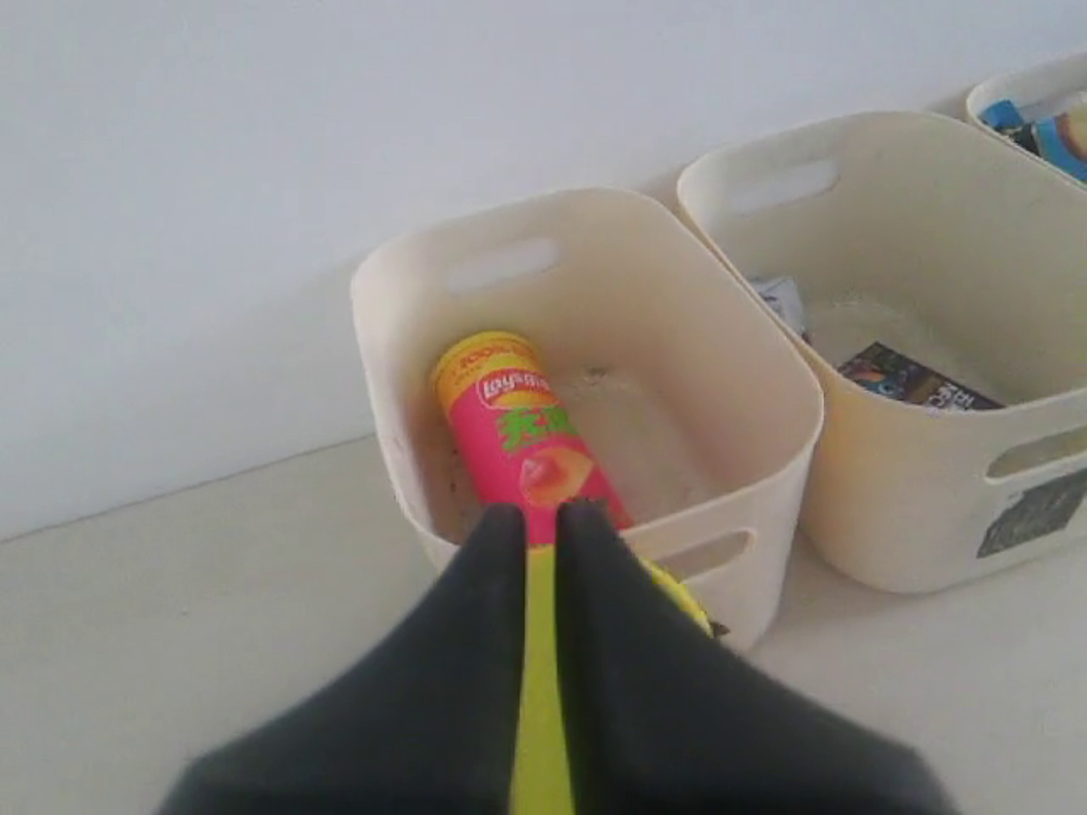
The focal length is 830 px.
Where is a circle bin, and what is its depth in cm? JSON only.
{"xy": [929, 245], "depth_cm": 52.6}
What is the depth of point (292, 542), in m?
0.51
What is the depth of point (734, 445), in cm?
42.5
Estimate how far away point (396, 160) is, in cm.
44.8
